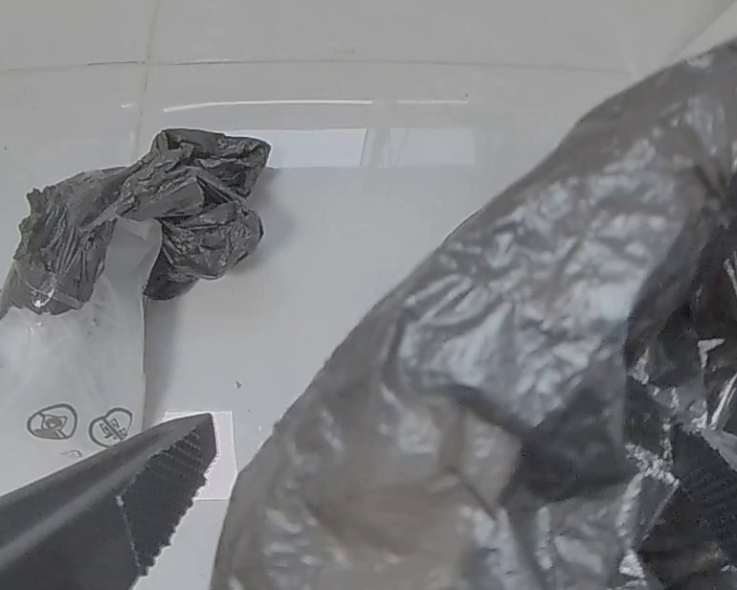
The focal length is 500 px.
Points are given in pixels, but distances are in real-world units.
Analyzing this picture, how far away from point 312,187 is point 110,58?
16.8cm

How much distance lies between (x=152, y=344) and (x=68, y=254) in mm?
89

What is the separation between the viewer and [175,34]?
0.299m

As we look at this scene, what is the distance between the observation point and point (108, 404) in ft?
0.769

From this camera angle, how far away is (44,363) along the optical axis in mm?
205

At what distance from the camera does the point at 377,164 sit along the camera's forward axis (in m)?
0.302

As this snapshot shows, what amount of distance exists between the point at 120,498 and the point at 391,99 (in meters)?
0.287

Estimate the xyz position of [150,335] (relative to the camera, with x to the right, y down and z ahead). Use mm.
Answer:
(-124, 26, 280)

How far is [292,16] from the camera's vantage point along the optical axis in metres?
0.307

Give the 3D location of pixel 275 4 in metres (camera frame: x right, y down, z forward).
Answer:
(-0.071, -0.199, 0.307)

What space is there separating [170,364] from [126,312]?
0.052m

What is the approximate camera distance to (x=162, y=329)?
0.922ft

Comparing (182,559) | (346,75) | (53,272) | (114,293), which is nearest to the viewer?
(53,272)

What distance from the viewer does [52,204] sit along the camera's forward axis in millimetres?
196

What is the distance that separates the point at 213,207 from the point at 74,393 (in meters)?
0.110

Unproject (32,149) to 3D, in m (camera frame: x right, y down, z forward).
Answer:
(-0.221, -0.083, 0.283)

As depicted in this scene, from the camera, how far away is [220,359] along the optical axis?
283mm

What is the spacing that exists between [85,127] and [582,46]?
36.3 centimetres

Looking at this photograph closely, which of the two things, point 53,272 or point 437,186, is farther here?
point 437,186

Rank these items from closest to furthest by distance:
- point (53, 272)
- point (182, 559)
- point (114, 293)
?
point (53, 272), point (114, 293), point (182, 559)

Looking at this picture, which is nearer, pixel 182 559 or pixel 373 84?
pixel 182 559

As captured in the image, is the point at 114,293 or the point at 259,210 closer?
the point at 114,293

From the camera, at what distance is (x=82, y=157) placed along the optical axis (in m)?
0.287
